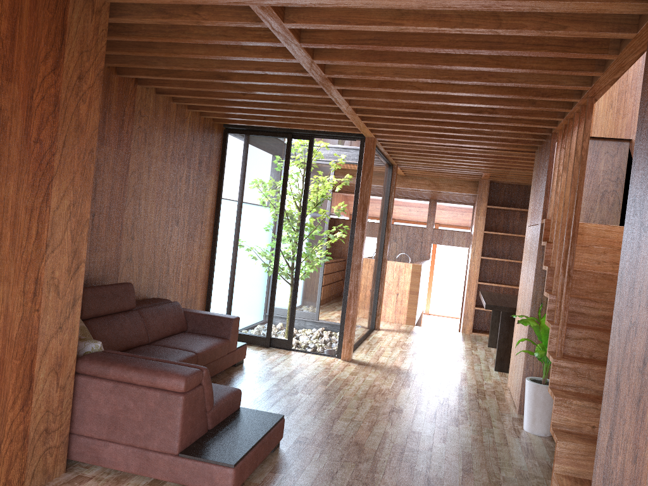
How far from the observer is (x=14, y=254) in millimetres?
2292

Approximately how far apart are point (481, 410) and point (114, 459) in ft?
9.58

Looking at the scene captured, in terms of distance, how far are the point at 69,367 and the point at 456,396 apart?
129 inches

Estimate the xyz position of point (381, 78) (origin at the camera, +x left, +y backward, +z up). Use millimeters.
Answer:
(-300, -3461, 1037)

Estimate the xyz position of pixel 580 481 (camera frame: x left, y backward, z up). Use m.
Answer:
(-1.28, -2.91, -1.22)

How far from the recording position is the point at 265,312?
598 cm

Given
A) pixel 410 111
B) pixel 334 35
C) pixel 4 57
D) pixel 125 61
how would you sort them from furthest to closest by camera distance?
pixel 410 111, pixel 125 61, pixel 334 35, pixel 4 57

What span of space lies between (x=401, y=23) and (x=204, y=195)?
3.63m

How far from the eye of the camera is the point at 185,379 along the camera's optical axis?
2.69 metres

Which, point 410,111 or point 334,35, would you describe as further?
point 410,111

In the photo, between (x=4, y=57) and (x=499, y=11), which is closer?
(x=4, y=57)

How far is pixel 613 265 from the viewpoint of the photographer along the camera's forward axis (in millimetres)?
4034

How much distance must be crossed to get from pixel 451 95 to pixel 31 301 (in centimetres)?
289

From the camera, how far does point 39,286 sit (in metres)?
2.45

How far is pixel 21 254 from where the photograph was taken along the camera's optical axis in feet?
7.62

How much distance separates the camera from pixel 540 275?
4.53 m

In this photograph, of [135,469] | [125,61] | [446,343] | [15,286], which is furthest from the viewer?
[446,343]

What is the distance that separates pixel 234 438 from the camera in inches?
116

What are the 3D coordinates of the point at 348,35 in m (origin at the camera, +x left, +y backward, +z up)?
(-0.08, -2.91, 1.10)

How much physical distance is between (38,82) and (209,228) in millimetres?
3720

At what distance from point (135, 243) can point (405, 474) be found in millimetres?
2842

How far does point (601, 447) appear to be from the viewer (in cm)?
218

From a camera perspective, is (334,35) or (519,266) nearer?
(334,35)
